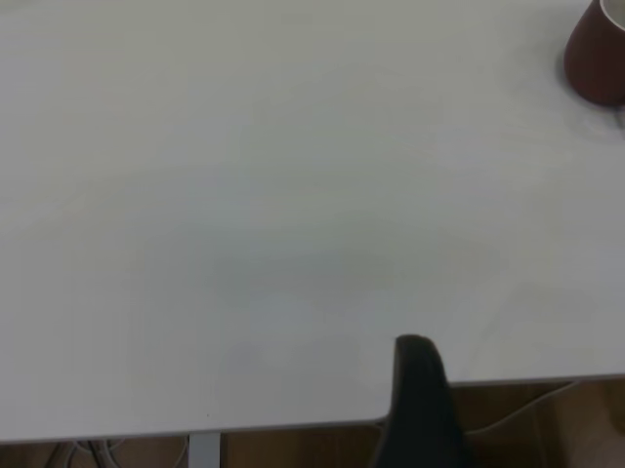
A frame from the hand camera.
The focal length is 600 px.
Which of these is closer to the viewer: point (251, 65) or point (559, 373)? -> It's point (559, 373).
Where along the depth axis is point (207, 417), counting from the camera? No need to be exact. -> That's 45 cm.
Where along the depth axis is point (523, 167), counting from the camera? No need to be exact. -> Roughly 53 cm.
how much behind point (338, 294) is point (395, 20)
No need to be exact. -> Estimated 12 cm.
